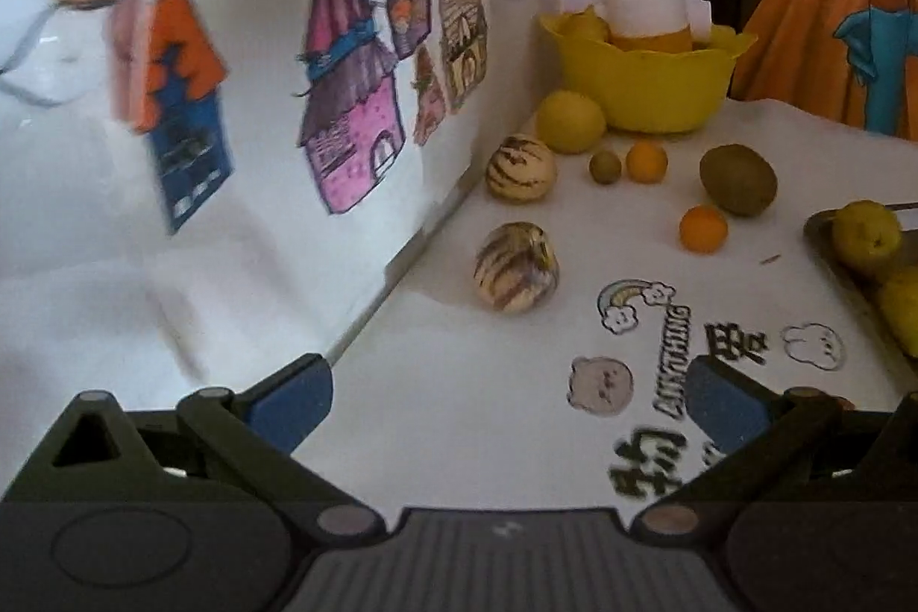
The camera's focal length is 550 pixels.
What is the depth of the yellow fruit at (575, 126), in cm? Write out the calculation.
True size ≈ 6.4 cm
Edge pixels: (537, 107), (602, 140)
Size in the image = √((602 - 537)² + (140 - 107)²) = 73 px
Depth = focal length · true size / size in the image = 550 · 6.4 / 73 = 48.2 cm
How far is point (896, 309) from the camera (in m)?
0.258
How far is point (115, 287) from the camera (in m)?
0.144
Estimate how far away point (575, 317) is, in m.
0.310
